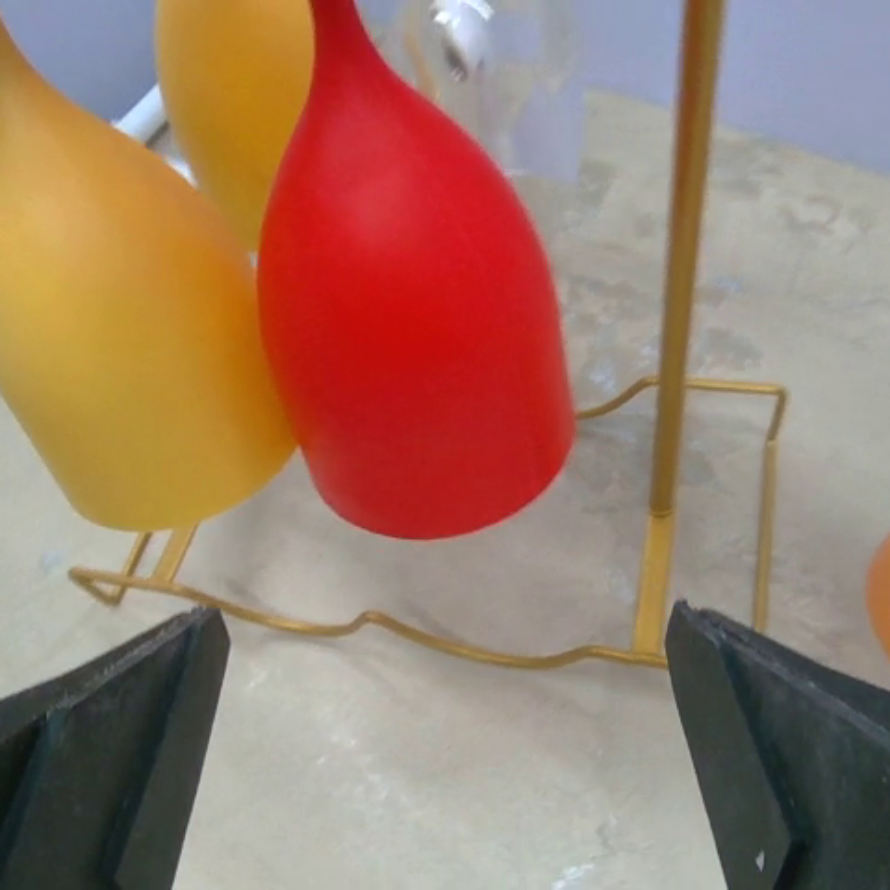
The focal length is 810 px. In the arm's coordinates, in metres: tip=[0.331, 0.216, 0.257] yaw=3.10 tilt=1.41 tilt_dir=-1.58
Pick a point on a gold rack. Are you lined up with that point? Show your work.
Gold rack: pixel (664, 508)
Where the gripper would land, going straight down: (553, 824)
Offset right in the picture: about 0.063 m
Offset up in the picture: about 0.122 m
Picture right, in the arm's axes = (cos(yaw), sin(yaw)) = (cos(3.10), sin(3.10)) = (-0.999, 0.042)
Picture up, in the arm's axes = (-sin(yaw), cos(yaw)) = (-0.042, -0.999)
Move = offset right * picture right + offset up * picture up = 0.063 * (-0.999, 0.042) + 0.122 * (-0.042, -0.999) = (-0.068, -0.119) m
Goal = tip + move = (0.331, 0.216) + (-0.068, -0.119) = (0.263, 0.097) m
Length of the move = sqrt((-0.068)^2 + (-0.119)^2) = 0.137 m
Lined up (within 0.02 m)? 0.137 >= 0.02, so no
